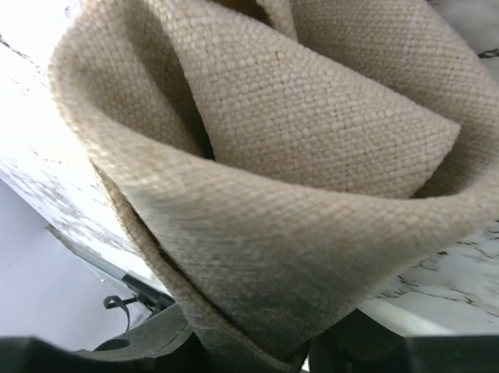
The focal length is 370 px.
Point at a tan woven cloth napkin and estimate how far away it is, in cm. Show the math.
Position in the image: (361, 136)
Opposite edges: (124, 228), (446, 23)
Apparent size = sqrt((446 - 124)^2 + (228 - 23)^2) = 382 px
Physical size ≈ 6.7 cm
Distance = focal length * physical size / apparent size = 370 * 6.7 / 382 = 6.5 cm
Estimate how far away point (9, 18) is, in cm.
14.0
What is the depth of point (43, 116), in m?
0.20
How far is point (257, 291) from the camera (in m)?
0.07
